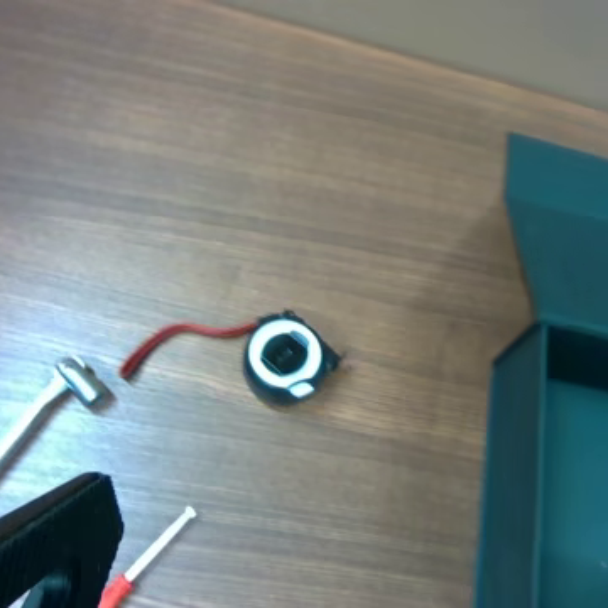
**Operator question: how far should I jog the arm left/right and up/down to center on the small red-handled screwdriver seen at (162, 541)? Tell me briefly.**
I'd say 0.128 metres to the left and 0.195 metres down.

**From the tips of the fingers, how far forward along the approach axis is the small red-handled screwdriver seen at (162, 541)? Tell me briefly.**
0.157 metres in the pointing direction.

